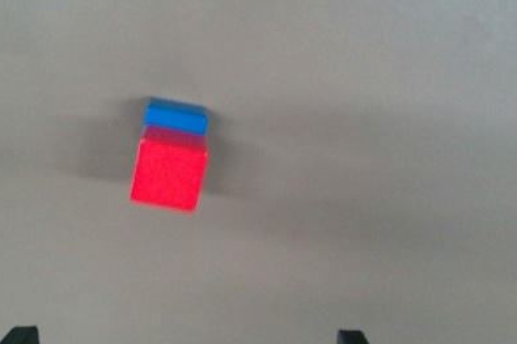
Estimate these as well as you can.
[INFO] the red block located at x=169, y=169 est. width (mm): 50
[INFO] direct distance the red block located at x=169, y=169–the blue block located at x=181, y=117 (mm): 57
